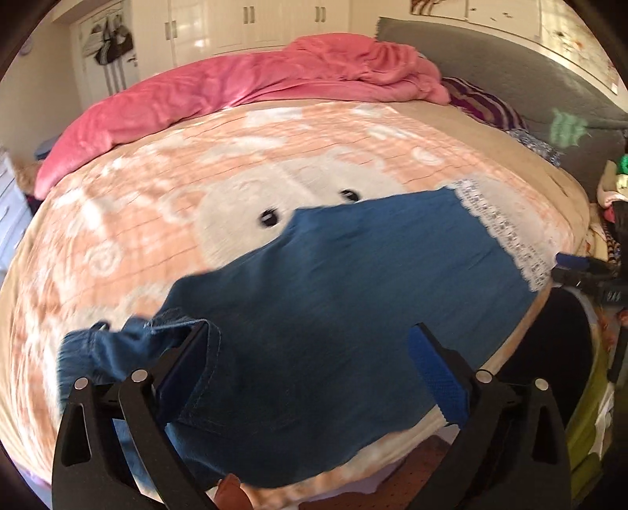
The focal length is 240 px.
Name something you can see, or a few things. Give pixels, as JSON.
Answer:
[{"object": "gathered waistband", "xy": [106, 353]}]

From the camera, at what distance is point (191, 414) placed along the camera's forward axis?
0.122 metres

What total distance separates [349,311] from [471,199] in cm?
25.4

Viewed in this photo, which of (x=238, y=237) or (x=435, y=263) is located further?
(x=238, y=237)

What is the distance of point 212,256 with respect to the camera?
24.1 cm

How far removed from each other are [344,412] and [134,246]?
0.986 ft

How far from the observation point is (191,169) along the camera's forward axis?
14.51 inches

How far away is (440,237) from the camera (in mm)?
249

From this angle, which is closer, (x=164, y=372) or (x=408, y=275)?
(x=164, y=372)

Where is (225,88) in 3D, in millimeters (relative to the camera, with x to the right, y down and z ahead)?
(-285, -567, 617)

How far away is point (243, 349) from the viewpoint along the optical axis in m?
0.163

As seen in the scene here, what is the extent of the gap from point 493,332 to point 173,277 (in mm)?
330

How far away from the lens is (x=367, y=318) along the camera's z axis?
187 millimetres

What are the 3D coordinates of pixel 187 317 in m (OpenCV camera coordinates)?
(-0.094, 0.044, 0.163)

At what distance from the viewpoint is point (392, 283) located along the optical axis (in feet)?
0.688

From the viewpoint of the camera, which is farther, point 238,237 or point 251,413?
point 238,237

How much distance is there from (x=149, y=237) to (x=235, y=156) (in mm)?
218

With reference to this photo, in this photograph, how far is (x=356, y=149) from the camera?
0.415m
